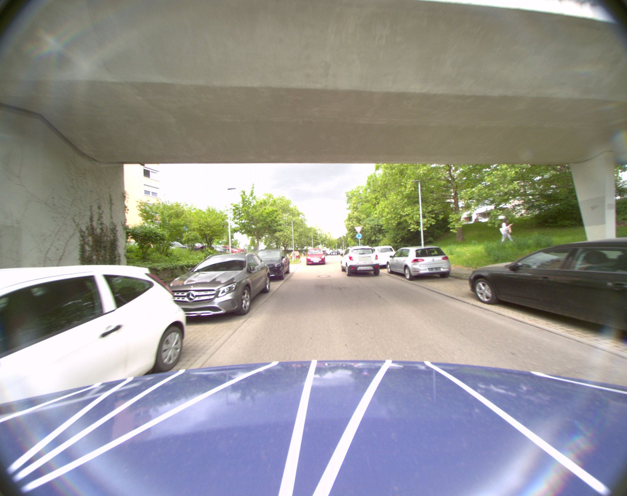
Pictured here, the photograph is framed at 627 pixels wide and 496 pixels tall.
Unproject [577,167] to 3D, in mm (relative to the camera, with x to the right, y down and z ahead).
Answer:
(11145, -3504, 9342)

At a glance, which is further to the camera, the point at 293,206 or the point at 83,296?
the point at 293,206

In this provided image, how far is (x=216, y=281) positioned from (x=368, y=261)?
25.7ft

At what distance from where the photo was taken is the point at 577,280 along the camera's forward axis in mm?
3465

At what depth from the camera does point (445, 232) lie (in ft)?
96.5

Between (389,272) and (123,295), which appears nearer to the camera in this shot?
(123,295)

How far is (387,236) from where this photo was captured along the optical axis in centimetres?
3056

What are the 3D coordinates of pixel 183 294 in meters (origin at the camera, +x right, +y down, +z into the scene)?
(-2.70, 0.91, 4.54)

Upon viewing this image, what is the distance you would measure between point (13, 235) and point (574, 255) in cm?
1116

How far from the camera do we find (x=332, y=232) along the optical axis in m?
78.3

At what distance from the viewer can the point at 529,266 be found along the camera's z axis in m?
4.34

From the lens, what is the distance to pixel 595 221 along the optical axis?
8.88m

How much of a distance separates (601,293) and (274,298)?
738 cm

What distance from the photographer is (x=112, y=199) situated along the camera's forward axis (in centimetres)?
780

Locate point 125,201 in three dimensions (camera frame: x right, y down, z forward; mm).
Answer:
(-7118, -1839, 8292)

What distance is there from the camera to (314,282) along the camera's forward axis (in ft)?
36.4

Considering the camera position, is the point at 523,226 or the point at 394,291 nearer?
the point at 394,291

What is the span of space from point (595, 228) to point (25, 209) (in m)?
18.5

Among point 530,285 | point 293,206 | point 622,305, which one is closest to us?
point 622,305

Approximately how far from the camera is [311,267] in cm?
1982

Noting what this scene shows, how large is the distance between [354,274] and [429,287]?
11.7ft

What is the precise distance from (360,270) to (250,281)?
6.46 meters

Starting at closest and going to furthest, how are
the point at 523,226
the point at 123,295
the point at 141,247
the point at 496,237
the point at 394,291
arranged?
the point at 123,295, the point at 394,291, the point at 141,247, the point at 496,237, the point at 523,226
